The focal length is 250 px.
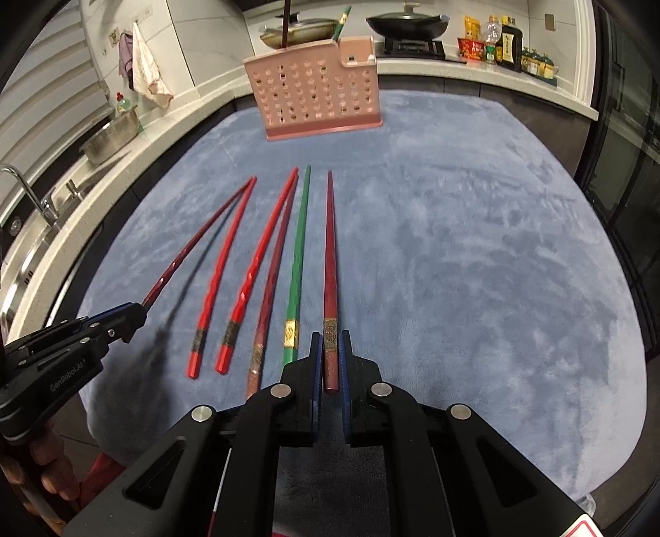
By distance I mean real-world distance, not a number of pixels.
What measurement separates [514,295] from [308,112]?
348 mm

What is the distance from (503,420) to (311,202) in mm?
245

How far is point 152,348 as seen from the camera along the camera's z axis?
0.180 metres

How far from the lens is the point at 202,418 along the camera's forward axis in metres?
0.057

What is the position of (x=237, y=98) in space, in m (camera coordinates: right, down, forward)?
(-0.319, -0.605, 0.666)

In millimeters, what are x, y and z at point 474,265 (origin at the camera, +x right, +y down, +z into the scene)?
(109, -9, 174)

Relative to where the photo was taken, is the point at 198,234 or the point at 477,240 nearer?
the point at 477,240

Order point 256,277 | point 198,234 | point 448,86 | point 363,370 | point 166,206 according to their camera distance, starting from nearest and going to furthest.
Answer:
point 363,370 < point 256,277 < point 198,234 < point 166,206 < point 448,86

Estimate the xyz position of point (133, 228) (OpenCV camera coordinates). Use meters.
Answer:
(-0.313, -0.077, 0.308)

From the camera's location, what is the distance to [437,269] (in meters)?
0.178

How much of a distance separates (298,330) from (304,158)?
23.3 centimetres

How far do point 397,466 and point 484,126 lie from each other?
1.527 ft

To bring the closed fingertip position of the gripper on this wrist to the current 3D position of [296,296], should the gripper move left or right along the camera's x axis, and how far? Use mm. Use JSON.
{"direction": "left", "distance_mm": 27}

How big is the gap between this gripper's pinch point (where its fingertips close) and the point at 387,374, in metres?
0.041

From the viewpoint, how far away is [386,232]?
208 millimetres

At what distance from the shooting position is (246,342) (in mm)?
171

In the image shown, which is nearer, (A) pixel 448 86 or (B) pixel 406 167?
(B) pixel 406 167

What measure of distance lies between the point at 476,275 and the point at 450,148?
0.662 feet

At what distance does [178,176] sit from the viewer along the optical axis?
0.371m

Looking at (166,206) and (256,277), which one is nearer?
(256,277)

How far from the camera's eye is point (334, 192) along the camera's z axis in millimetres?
251

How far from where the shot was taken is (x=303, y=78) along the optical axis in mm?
272

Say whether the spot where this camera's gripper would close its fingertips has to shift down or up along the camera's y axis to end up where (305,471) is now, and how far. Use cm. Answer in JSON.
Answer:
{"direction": "down", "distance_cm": 7.4}

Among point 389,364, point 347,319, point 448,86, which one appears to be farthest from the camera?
point 448,86

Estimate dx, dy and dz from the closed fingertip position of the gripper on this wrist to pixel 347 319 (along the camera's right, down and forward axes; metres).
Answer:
(0.010, -0.009, 0.040)

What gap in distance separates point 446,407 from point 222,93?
913 mm

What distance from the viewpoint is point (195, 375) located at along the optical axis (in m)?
0.159
